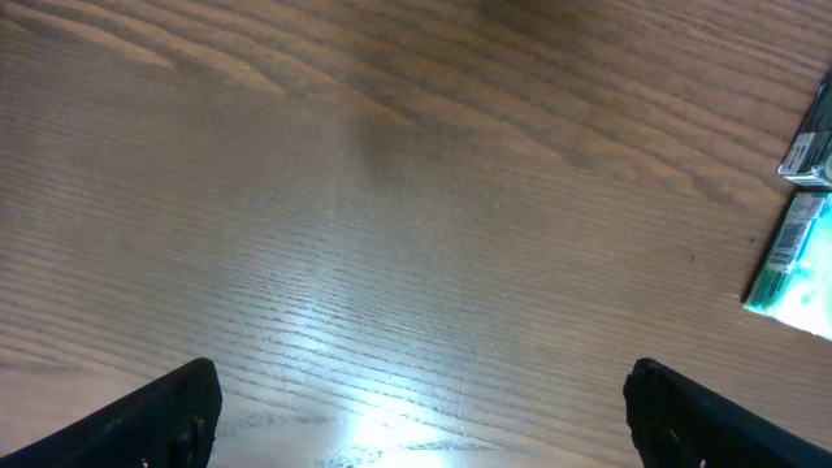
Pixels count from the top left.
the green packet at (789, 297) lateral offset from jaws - Right 0.208 m.
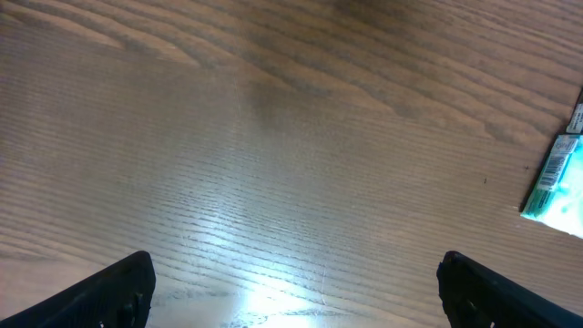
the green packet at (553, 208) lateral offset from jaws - Right 0.208 m.
